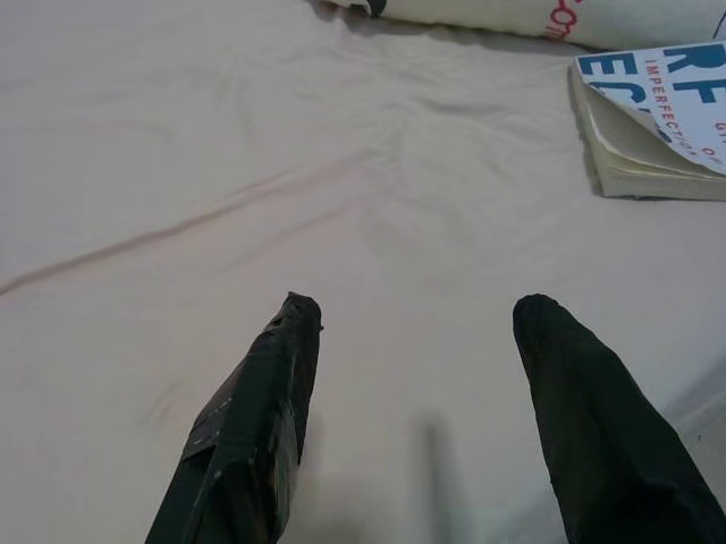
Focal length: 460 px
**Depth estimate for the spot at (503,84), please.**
around 0.357 m

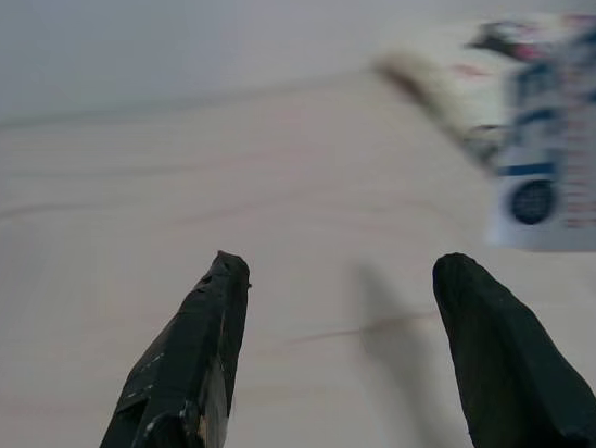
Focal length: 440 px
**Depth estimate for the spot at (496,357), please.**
around 0.073 m

